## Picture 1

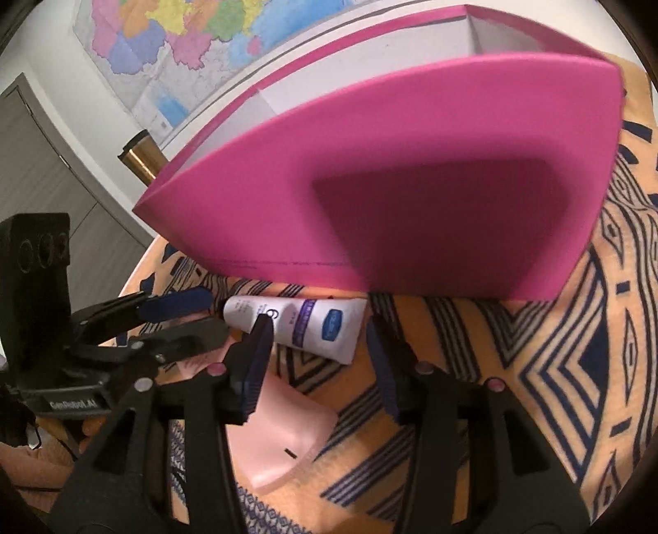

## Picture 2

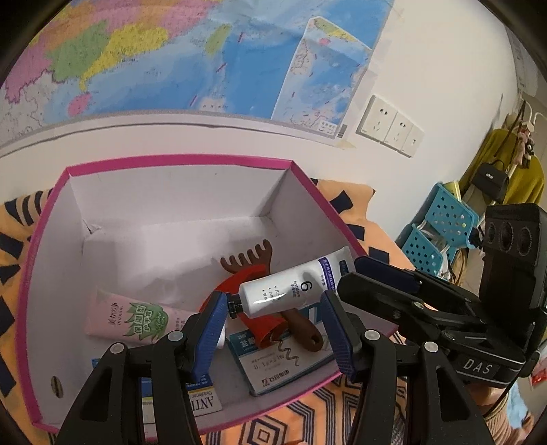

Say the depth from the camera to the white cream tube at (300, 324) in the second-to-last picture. Depth: 13.4 centimeters.
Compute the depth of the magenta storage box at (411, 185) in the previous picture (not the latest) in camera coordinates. That's 6.6 centimeters.
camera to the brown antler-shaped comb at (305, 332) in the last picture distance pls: The camera is 19.3 centimeters from the brown antler-shaped comb at (305, 332) in the last picture.
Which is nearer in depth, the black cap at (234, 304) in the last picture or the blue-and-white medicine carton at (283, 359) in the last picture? It looks like the black cap is nearer.
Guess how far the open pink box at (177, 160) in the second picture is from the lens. It's roughly 20.3 centimeters from the lens.
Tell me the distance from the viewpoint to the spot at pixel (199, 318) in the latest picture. Roughly 8.8 centimeters.
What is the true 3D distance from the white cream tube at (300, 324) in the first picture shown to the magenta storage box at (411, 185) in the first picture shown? 9.5 centimeters or so.
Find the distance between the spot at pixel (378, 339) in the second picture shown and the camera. It's roughly 7.0 centimeters from the lens.
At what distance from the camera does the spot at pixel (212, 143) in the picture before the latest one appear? The spot at pixel (212, 143) in the picture before the latest one sits about 24.6 centimeters away.
